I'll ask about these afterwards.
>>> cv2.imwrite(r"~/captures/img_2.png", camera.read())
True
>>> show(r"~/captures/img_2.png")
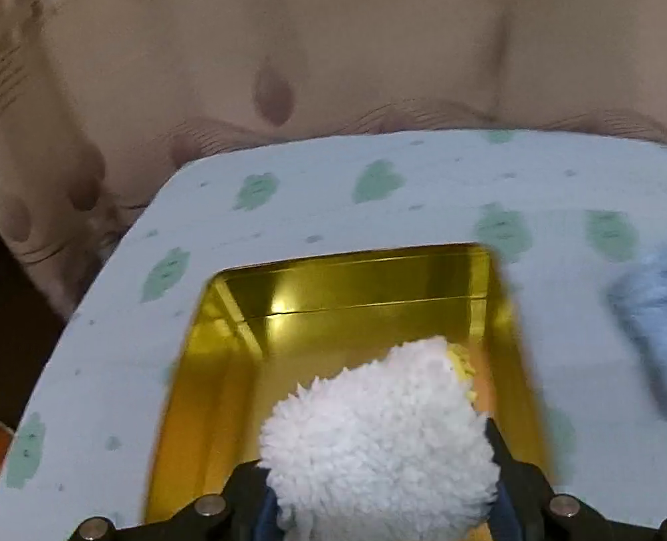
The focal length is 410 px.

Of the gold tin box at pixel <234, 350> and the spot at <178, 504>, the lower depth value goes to the spot at <178, 504>.
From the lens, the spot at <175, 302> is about 0.316m away.
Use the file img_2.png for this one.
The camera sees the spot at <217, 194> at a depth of 0.427m.
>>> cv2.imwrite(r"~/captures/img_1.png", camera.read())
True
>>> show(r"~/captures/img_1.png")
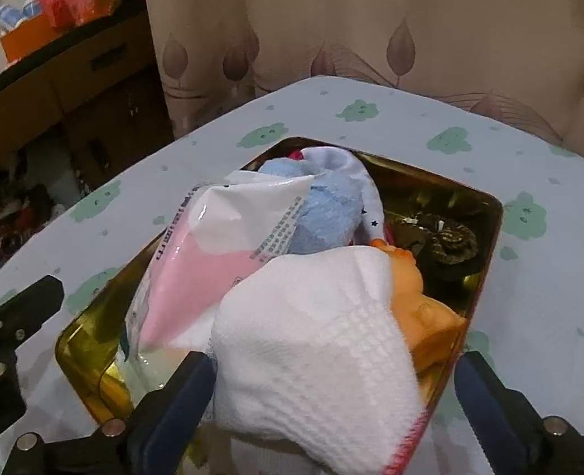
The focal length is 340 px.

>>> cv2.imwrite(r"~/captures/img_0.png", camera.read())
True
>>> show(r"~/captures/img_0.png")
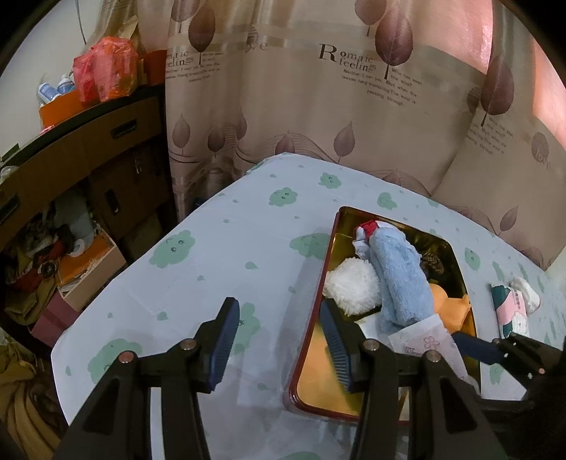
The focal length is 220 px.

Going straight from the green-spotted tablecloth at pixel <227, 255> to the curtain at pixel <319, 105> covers 0.409m.
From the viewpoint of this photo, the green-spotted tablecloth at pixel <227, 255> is 0.255m away.
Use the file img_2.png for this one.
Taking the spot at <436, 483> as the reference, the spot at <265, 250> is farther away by 0.264m.
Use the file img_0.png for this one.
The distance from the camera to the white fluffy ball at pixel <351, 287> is 0.183m.
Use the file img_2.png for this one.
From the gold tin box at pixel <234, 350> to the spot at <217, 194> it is 0.225m.
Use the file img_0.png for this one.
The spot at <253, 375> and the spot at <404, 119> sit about 0.514m from each other.
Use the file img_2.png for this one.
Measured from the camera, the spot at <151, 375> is 0.266m away.
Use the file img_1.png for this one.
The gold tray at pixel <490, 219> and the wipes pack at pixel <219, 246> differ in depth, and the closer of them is the wipes pack.
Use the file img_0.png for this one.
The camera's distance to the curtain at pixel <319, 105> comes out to 0.428m.
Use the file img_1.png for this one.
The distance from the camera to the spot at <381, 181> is 0.248m.
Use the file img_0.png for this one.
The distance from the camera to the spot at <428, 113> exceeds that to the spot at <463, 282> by 0.130m.
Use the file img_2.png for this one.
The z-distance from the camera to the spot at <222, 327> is 0.252m.
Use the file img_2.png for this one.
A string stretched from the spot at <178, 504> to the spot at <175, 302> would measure 0.177m.
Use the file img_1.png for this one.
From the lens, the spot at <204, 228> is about 0.139m away.
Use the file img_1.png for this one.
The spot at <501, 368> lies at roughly 0.162m from the camera.
